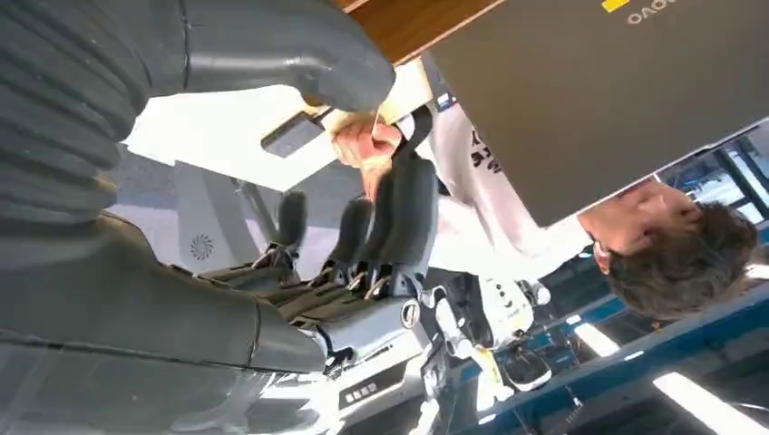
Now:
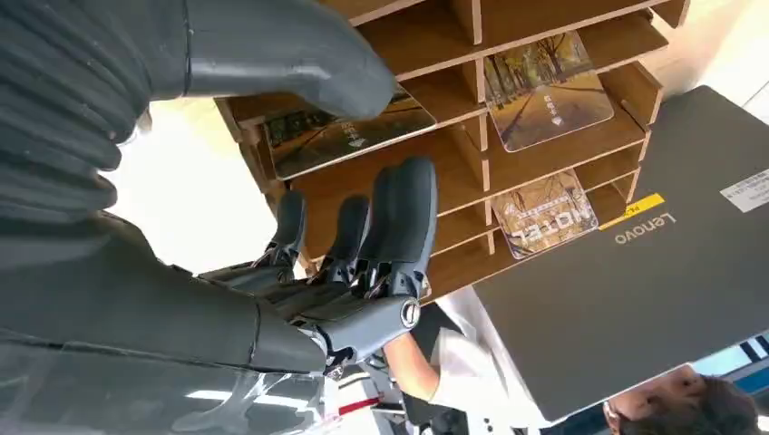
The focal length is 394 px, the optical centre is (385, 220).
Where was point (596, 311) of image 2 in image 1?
[599, 106]
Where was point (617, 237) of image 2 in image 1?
[630, 17]
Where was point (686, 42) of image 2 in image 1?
out of view
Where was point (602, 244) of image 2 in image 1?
[611, 29]
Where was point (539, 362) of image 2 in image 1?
[531, 170]
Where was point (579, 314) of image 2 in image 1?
[579, 113]
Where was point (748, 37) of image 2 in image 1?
out of view
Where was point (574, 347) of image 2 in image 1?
[572, 148]
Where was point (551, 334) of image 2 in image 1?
[546, 139]
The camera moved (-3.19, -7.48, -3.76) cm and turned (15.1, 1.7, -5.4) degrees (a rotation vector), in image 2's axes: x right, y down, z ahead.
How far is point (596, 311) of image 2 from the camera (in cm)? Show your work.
Same point in image 1: (599, 106)
Lens distortion: small
With the camera's turn undone = (599, 106) rotated by (-15.1, -1.7, 5.4) degrees = (582, 232)
Shift in y = 232 - 311 = -79 px
Pixels from centre = 232 - 220 = 12 px
Depth = (focal length * move down - pixels from centre * move ahead) / shift = (394 * (-7.48) - 12 * (-3.76)) / (-79) = (-2947.12 - (-45.12)) / (-79) = -2902 / (-79) = 36.7 cm
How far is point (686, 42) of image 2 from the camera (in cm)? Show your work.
Same point in image 1: out of view, so can't triangulate
Estimated depth: about 36.8 cm
